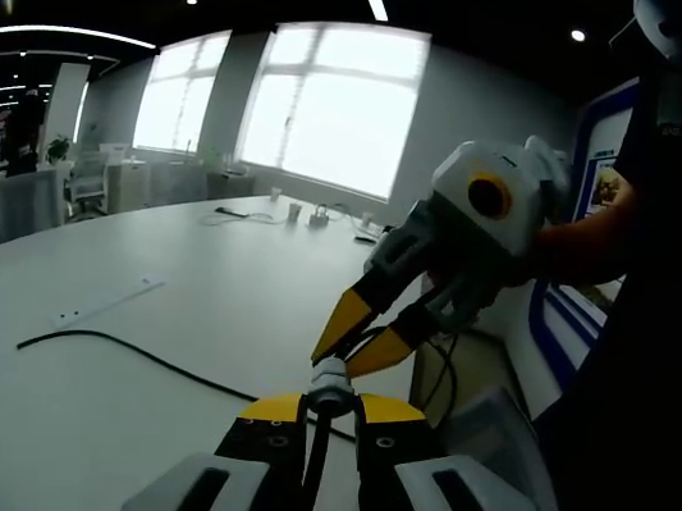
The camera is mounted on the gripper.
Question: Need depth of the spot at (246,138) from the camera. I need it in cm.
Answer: 272.5

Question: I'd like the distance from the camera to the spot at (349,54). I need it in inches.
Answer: 85.2

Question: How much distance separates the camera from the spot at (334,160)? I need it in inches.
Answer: 98.0

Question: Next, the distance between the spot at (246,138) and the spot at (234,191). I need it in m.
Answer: 0.757

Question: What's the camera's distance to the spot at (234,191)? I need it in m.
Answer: 2.430

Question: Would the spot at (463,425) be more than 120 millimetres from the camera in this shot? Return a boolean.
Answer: True

